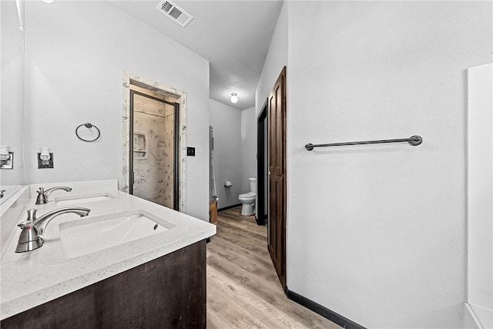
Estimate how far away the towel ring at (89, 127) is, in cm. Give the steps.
Endpoints: (74, 132), (101, 132)
Actual size ~ 22.5 cm
Apparent size = 101 - 74 = 27 px
Focal length ~ 190 px
Depth = focal length * actual size / apparent size = 190 * 22.5 / 27 = 158.3 cm
